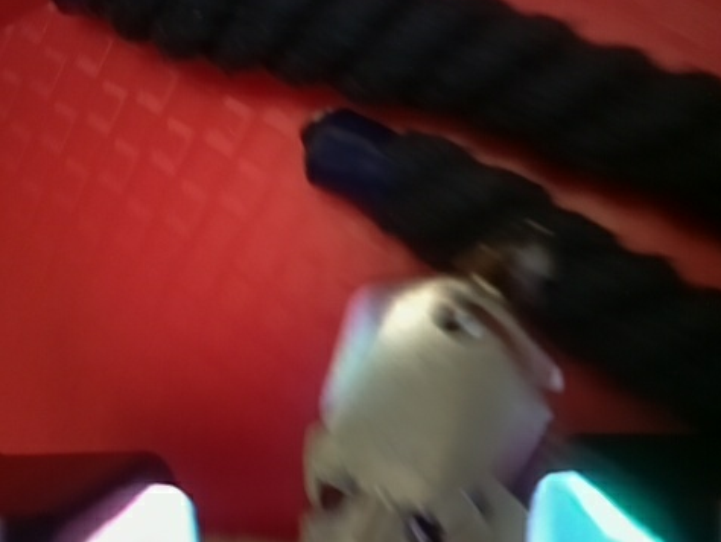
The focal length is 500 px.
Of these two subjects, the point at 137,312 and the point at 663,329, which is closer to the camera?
the point at 663,329

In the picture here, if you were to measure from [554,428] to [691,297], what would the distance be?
0.027m

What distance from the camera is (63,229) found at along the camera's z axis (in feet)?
0.305

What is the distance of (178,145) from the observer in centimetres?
8.9

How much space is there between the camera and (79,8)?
0.085m

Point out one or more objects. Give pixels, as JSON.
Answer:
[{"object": "keys", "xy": [434, 390]}]

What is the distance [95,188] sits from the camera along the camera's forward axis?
92 millimetres

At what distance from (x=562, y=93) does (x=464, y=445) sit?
4.9 cm

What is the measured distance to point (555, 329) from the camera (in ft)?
0.225

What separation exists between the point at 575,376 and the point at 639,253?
2.0 centimetres

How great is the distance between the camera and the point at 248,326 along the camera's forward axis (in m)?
0.086

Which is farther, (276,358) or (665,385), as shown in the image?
(276,358)

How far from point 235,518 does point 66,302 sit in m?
0.052

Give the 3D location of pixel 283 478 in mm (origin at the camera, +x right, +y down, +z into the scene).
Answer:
(-13, 36, 85)

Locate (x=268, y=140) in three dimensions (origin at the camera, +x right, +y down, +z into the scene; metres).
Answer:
(-0.016, -0.022, 0.086)

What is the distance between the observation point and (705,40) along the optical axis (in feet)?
0.241

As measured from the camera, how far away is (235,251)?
8.7cm
